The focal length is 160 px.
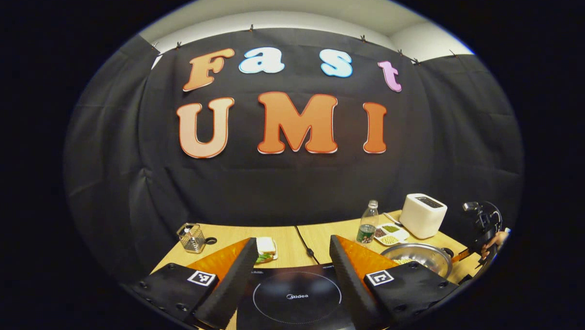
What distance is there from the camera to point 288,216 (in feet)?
2.18

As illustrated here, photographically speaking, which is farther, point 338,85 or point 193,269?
point 338,85

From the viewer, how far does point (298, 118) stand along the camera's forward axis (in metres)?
0.61

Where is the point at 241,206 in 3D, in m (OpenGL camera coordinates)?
(-0.224, -0.207, -0.639)

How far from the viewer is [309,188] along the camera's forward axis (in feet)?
2.16

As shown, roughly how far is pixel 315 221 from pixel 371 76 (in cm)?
90.4

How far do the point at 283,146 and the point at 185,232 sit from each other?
1.662ft

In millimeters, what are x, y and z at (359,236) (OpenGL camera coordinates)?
(218, -256, -413)

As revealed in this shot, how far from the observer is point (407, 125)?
67.6 centimetres

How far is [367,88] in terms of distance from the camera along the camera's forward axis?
62.8 cm

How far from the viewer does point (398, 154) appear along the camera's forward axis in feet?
2.26

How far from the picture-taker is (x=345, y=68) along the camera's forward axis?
1.995 feet

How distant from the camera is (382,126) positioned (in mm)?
656

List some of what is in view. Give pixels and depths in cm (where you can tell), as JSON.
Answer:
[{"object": "black induction cooktop", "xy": [295, 298]}, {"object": "sandwich", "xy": [265, 249], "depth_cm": 37.1}, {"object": "small wire basket", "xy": [191, 237]}]

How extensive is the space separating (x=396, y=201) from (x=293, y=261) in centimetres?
71.1

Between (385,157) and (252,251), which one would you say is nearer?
(252,251)

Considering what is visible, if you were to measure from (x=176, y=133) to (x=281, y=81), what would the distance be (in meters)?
0.56

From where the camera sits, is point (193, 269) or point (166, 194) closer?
point (193, 269)
